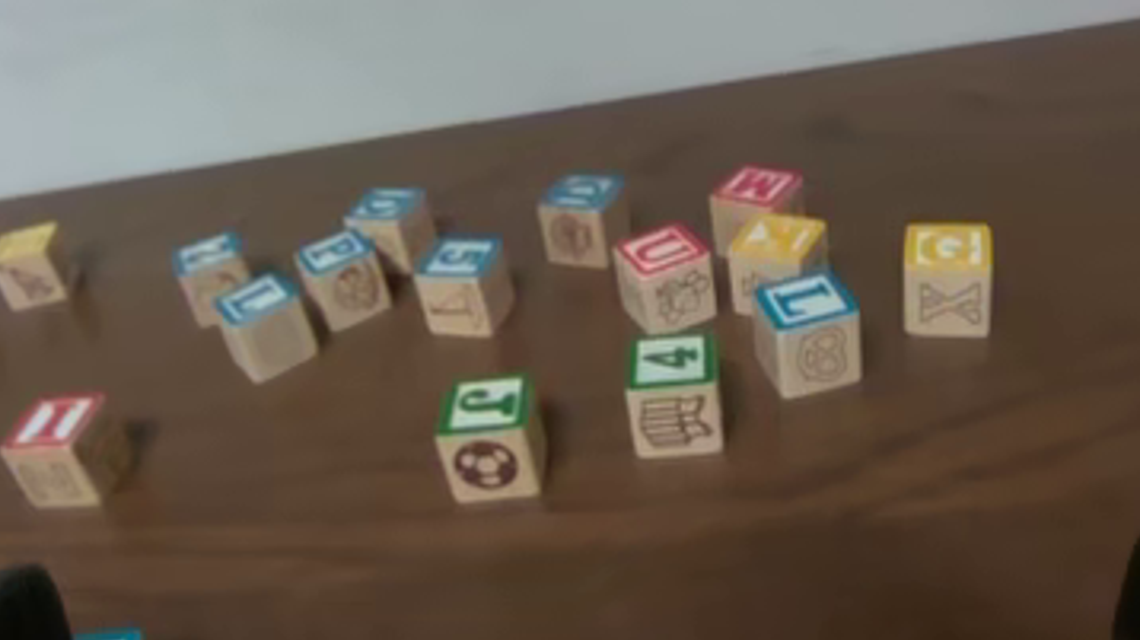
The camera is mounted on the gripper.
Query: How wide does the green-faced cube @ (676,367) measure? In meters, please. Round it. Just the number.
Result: 0.03
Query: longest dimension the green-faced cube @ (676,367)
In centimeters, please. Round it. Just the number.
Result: 4
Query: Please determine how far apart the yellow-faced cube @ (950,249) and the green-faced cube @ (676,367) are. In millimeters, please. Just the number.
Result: 117
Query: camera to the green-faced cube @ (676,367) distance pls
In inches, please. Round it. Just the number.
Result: 14
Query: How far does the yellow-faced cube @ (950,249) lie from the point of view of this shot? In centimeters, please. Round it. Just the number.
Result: 38
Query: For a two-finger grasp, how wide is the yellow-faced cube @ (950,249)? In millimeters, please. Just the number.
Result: 30
